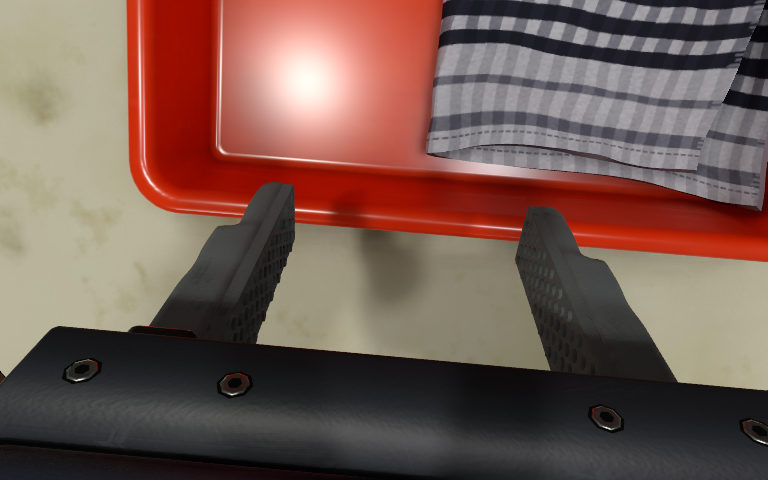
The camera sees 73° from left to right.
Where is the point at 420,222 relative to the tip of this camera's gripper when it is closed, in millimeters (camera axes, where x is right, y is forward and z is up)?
(9, 69, 2)

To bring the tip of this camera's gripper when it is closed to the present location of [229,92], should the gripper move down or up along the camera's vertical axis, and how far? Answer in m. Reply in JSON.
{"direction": "up", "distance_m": 0.071}

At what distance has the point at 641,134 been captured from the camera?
0.851 ft

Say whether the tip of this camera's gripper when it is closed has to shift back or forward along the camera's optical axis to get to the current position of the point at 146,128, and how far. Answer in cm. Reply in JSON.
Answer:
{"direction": "forward", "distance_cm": 6.5}

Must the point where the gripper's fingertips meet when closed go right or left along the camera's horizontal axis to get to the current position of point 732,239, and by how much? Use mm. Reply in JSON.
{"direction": "right", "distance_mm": 148}

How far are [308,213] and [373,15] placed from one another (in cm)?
10.7

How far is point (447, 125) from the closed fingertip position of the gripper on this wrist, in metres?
0.107

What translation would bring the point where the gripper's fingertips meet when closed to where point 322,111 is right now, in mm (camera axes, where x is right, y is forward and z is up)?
(-39, 105, 61)

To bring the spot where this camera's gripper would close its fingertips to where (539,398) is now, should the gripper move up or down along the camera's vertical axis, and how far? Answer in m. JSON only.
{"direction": "down", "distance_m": 0.028}

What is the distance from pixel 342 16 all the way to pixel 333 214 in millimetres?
104

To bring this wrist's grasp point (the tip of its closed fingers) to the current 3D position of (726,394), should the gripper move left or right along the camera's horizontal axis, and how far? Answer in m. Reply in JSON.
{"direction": "right", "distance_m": 0.043}

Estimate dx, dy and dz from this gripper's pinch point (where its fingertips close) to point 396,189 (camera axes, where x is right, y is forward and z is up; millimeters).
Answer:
(-1, 91, 19)

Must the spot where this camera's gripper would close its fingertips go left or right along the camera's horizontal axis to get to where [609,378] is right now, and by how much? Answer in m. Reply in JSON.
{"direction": "right", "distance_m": 0.026}

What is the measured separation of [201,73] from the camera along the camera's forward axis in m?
0.257

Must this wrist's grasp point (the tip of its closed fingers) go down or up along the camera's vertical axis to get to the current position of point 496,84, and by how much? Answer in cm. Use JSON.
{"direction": "up", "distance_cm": 7.1}

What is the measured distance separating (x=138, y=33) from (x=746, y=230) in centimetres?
28.5

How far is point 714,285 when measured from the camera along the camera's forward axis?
0.935 feet

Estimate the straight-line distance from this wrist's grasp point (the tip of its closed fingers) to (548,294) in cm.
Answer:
5.1

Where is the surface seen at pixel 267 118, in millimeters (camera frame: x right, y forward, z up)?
(-61, 270, 63)

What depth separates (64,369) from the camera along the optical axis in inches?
2.76
